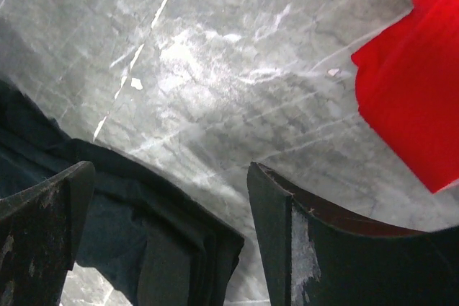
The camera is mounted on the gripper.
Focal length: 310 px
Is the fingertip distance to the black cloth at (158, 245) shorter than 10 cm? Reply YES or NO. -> YES
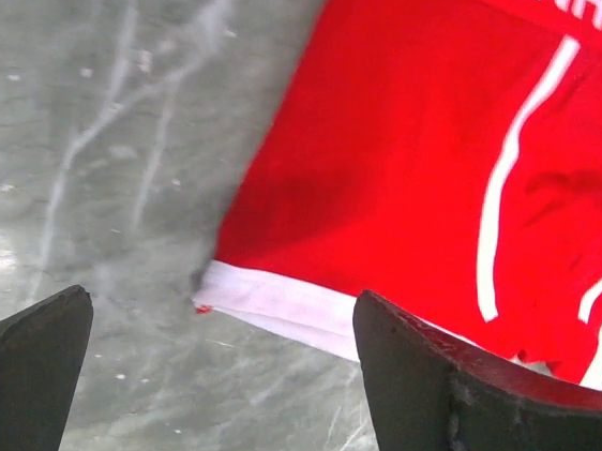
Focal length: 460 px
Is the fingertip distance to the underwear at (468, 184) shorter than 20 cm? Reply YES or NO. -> YES
